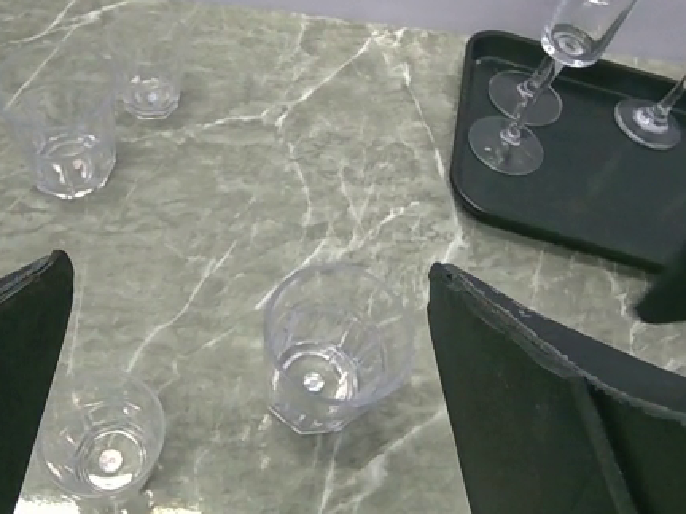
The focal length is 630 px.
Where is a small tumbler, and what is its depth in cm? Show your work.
Location: (341, 331)
Edge pixels: (339, 264), (339, 428)
Span in pixels = 428 - 264 = 164 px
True span: about 11.9 cm
Depth = focal length * true span / span in pixels = 630 * 11.9 / 164 = 45.7 cm
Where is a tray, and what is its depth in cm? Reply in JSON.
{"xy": [616, 199], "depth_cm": 54.5}
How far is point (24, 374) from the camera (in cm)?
12.2
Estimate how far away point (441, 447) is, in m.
0.400
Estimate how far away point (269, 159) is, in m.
0.523
